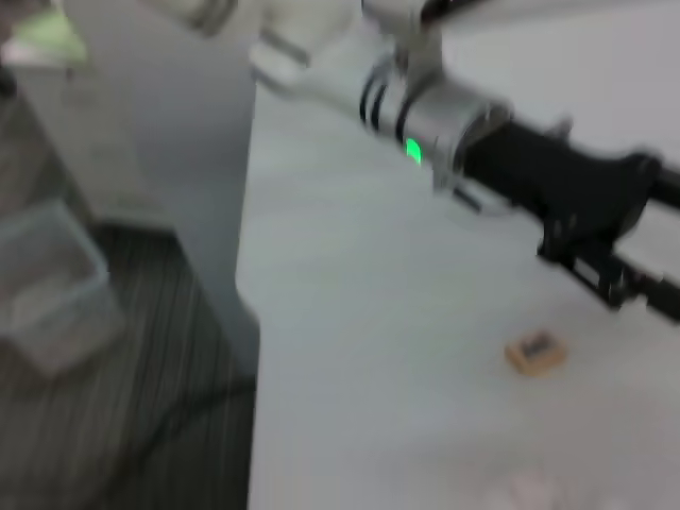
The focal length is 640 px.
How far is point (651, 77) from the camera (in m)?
0.652
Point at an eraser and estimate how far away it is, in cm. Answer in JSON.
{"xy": [534, 354], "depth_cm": 41.1}
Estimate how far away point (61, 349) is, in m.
1.529
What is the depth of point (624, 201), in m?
0.349
